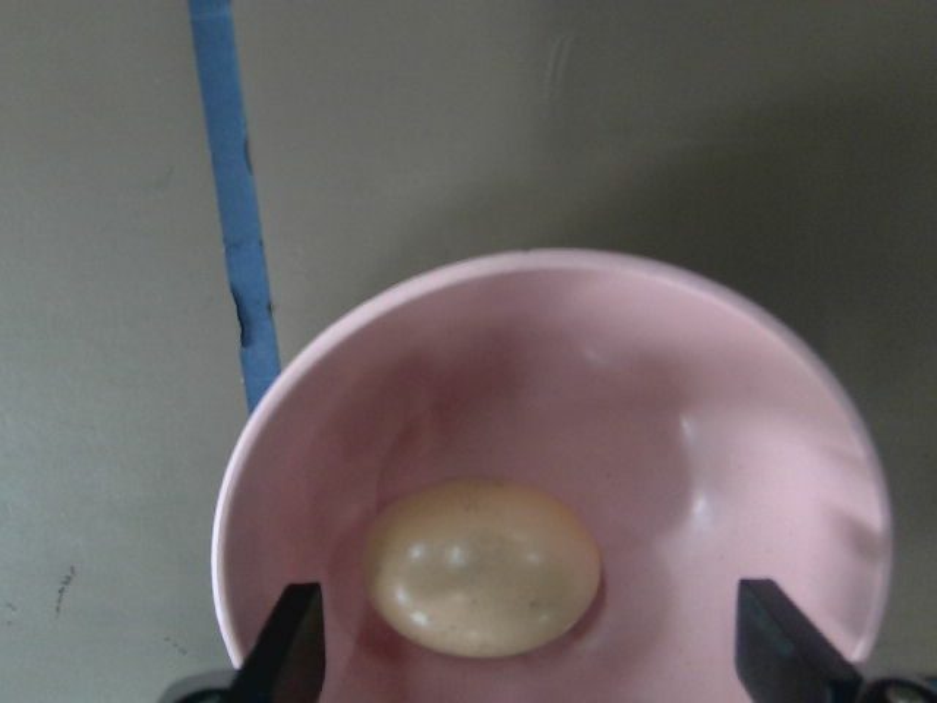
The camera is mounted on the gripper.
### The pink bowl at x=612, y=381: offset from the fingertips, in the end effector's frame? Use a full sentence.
Using the gripper's own axes, the move from the fingertips to the pink bowl at x=612, y=381 is 0.02 m right, 0.05 m up and 0.02 m forward.

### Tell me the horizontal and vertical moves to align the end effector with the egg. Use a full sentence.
The planar move that aligns the end effector with the egg is 0.01 m left and 0.01 m up.

